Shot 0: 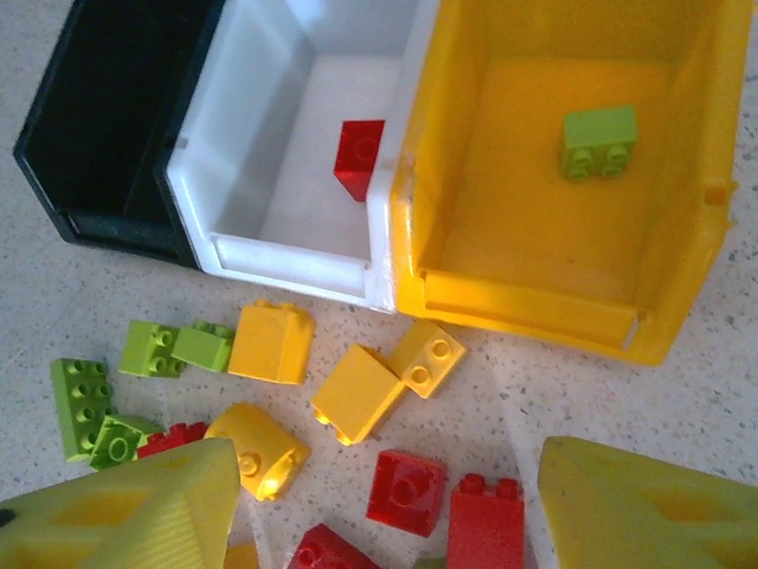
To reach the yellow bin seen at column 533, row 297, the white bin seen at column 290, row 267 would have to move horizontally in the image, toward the right.
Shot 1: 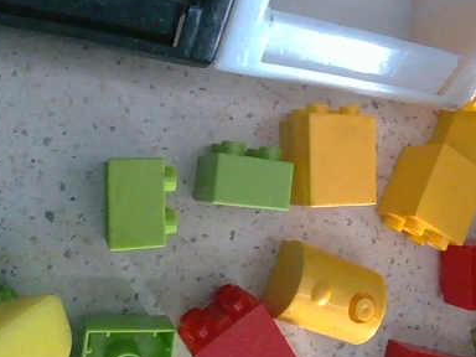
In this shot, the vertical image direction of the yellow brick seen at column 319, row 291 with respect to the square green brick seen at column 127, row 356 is up.
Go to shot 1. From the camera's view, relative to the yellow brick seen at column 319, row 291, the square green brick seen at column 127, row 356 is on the left.
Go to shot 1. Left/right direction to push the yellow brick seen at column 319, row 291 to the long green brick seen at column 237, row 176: left.
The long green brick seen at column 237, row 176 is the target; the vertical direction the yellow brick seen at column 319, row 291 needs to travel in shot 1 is up.
